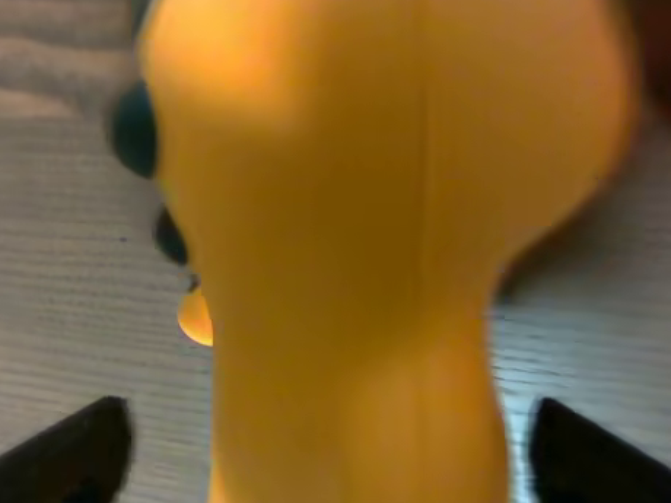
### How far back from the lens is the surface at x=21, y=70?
12.0 centimeters

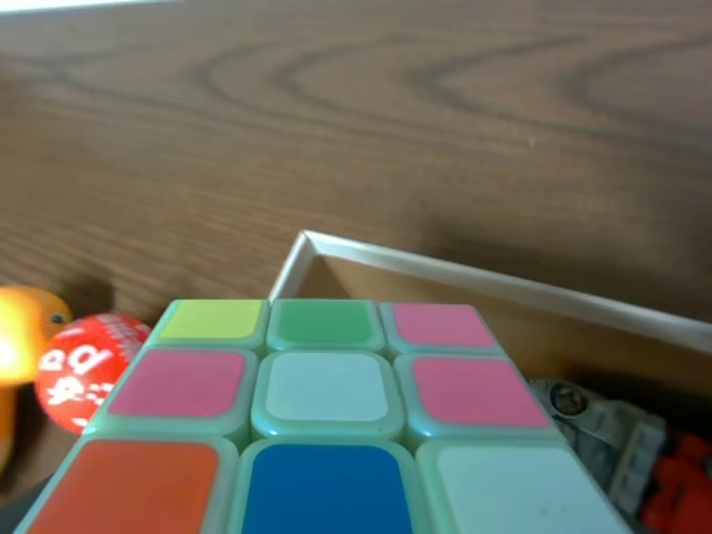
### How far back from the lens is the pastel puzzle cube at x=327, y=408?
7.3 centimeters

